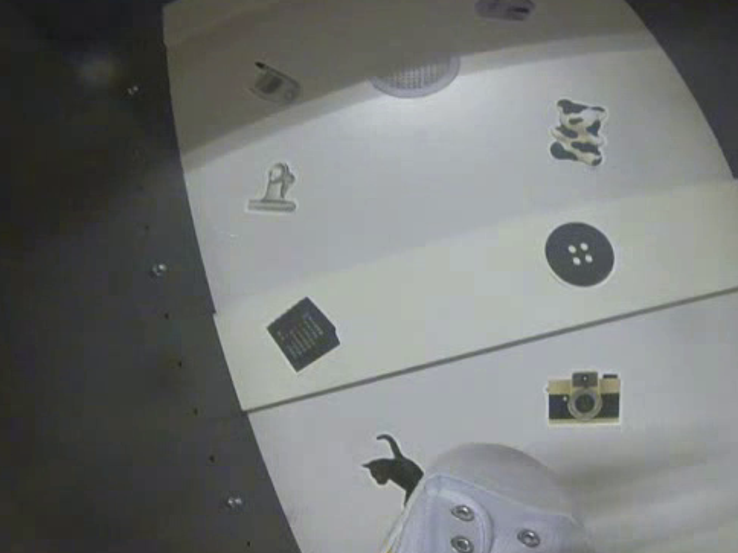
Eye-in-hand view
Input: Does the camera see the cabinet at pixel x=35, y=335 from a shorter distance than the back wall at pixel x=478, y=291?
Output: yes
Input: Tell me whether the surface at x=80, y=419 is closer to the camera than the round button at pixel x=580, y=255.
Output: yes
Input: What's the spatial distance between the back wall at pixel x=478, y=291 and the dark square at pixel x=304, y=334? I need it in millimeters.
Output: approximately 103 mm
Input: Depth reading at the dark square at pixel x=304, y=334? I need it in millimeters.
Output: approximately 288 mm
